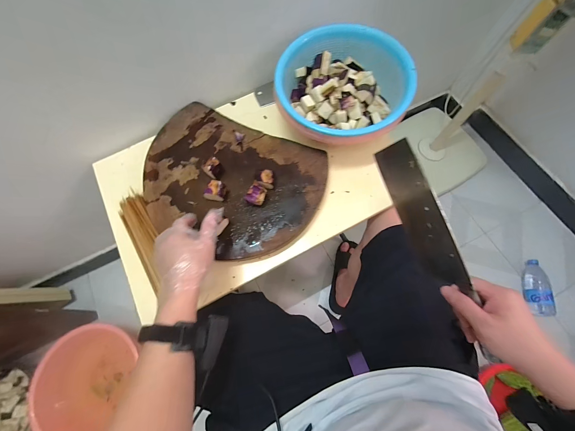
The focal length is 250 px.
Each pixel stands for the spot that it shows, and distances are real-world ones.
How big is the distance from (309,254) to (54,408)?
0.955 meters

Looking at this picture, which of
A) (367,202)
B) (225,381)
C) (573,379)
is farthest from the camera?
(367,202)

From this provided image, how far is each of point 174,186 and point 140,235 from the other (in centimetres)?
12.4

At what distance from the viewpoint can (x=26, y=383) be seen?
32.86 inches

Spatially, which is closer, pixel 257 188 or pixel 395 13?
pixel 257 188

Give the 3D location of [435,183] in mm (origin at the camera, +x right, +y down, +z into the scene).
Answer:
(633, -135, 1063)

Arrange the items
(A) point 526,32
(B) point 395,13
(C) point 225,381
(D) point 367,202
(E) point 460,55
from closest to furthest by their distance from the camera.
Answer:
(C) point 225,381, (D) point 367,202, (A) point 526,32, (E) point 460,55, (B) point 395,13

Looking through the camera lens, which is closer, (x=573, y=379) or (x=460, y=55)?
(x=573, y=379)

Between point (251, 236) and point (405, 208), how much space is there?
0.270 metres

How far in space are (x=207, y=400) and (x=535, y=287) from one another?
1085mm

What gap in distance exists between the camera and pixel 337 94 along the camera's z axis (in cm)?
50.2

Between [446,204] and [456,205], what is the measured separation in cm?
3.4

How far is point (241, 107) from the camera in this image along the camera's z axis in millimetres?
604

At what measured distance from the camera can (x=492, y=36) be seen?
2.636 feet

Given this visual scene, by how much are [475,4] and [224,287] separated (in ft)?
3.802

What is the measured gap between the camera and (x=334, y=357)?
43.0 cm

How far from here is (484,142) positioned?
3.555ft

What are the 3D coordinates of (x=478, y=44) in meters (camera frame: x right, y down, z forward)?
(0.652, -0.585, 0.850)

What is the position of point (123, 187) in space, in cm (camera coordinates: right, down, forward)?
(-36.1, -6.1, 55.0)

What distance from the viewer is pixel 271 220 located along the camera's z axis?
484mm

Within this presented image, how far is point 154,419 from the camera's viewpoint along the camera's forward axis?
0.909 feet

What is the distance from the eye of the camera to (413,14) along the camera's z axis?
0.989 m
